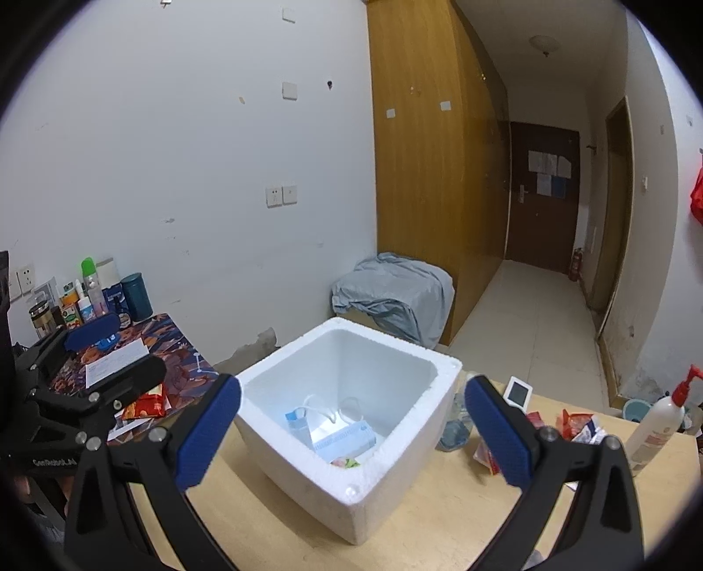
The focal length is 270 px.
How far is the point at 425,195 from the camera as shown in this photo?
4.846ft

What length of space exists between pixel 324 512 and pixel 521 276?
3.480 meters

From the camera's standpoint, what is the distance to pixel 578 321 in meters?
1.873

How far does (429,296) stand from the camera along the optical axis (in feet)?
4.593

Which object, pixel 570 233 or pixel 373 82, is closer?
pixel 373 82

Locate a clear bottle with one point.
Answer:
(457,422)

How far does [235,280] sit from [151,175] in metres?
0.562

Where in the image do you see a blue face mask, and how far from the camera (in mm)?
(347, 435), 312 mm

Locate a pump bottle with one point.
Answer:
(659,426)

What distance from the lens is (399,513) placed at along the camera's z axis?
0.238m

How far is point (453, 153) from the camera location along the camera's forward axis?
126.6 cm

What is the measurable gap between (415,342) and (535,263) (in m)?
3.062

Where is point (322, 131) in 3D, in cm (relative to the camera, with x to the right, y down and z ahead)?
(-15.7, -86.2, 119.3)

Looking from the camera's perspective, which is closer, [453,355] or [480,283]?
[453,355]

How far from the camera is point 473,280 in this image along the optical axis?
76.36 inches

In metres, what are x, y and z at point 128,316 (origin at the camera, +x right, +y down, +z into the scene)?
(-0.718, 0.055, 0.640)

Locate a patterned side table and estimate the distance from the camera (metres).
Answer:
[176, 356], 0.523 metres

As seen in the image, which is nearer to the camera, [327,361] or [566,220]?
[327,361]

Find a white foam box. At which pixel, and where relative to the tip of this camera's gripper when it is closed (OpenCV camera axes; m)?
[308,461], offset (-0.032, 0.077, 0.031)

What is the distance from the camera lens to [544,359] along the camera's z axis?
4.950 ft

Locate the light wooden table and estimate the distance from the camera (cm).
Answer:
(440, 518), 22.3 cm

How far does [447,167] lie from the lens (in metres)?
1.321

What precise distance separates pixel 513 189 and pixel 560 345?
2.464 meters
